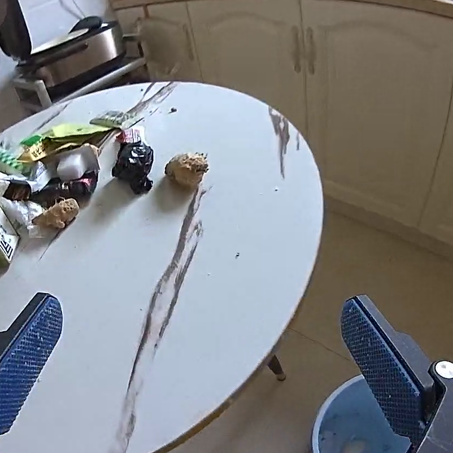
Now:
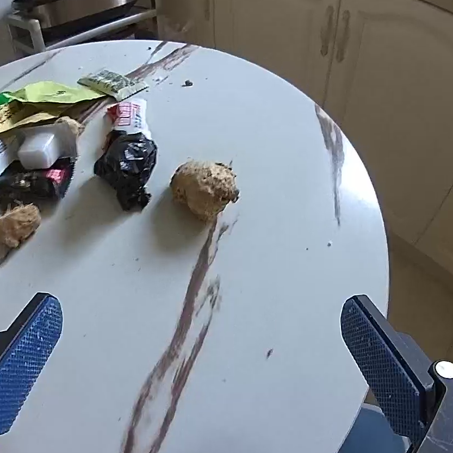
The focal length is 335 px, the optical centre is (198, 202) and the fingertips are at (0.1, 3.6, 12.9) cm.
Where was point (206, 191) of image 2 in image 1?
[186, 167]
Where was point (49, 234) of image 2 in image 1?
[86, 216]
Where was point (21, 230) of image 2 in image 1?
[66, 215]
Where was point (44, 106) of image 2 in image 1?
[69, 139]
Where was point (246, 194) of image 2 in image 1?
[218, 171]
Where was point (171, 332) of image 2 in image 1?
[172, 254]
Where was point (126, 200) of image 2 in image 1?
[137, 187]
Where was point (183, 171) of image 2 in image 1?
[171, 160]
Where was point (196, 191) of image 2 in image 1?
[179, 168]
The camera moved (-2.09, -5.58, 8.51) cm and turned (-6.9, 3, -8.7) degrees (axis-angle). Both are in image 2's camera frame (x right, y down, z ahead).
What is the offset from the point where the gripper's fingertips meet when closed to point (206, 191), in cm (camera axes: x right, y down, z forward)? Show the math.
In image 1: (186, 167)
Lens distortion: small
Without the rotation = (186, 167) rotated by (6.9, -3, 8.7) degrees = (177, 123)
Disparity in y = 123 - 191 = -68 px
Pixels from centre = 123 - 202 = -79 px
Depth = (focal length * move down - pixels from centre * move ahead) / disparity = (335 * (-5.58) - (-79) * 8.51) / (-68) = (-1869.3 - (-672.29)) / (-68) = -1197.01 / (-68) = 17.6 cm
Right of the camera = (x - centre x) * depth / focal length = (206 - 198) * 17.6 / 335 = 0.4 cm
Down from the camera = (y - centre y) * depth / focal length = (191 - 202) * 17.6 / 335 = -0.6 cm
Offset = (right, down, depth) - fingertips = (0.4, -0.6, 17.6) - (0.1, 3.6, 12.9) = (0.3, -4.2, 4.7) cm
Between the fingers? no
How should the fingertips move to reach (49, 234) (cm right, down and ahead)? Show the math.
In image 1: (86, 216)
Lens distortion: significant, but it mostly cancels in the depth
Without the rotation = (86, 216) rotated by (6.9, -3, 8.7) degrees = (68, 157)
Disparity in y = 157 - 234 = -77 px
Pixels from centre = 157 - 202 = -45 px
Depth = (focal length * move down - pixels from centre * move ahead) / disparity = (335 * (-5.58) - (-45) * 8.51) / (-77) = (-1869.3 - (-382.95)) / (-77) = -1486.35 / (-77) = 19.3 cm
Right of the camera: about -9.3 cm
Down from the camera: about 2.0 cm
Offset = (right, down, depth) - fingertips = (-9.3, 2.0, 19.3) - (0.1, 3.6, 12.9) = (-9.4, -1.6, 6.4) cm
Between the fingers? no
